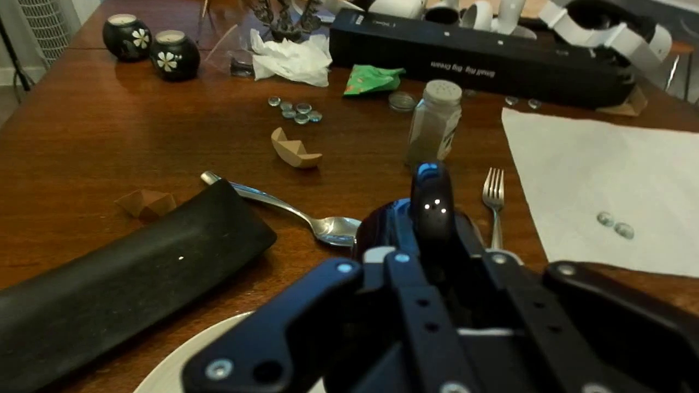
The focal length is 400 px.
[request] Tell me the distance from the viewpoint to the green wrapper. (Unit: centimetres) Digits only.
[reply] 59.8
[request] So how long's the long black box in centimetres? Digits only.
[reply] 47.4
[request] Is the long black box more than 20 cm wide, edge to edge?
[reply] no
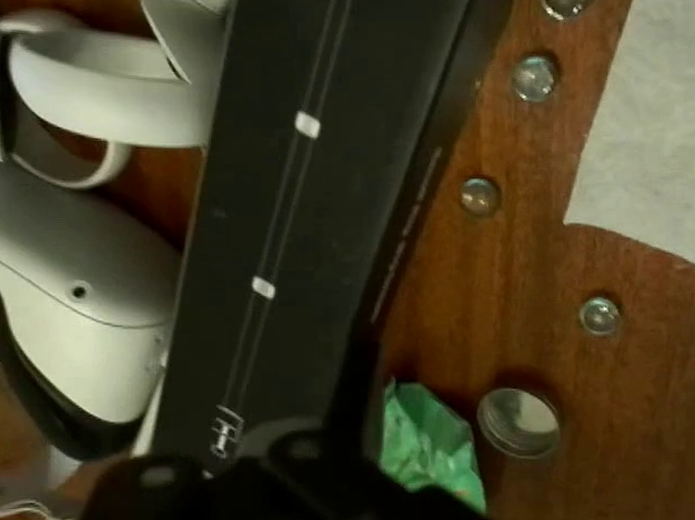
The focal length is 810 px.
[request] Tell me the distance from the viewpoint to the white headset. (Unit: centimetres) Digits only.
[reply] 39.3
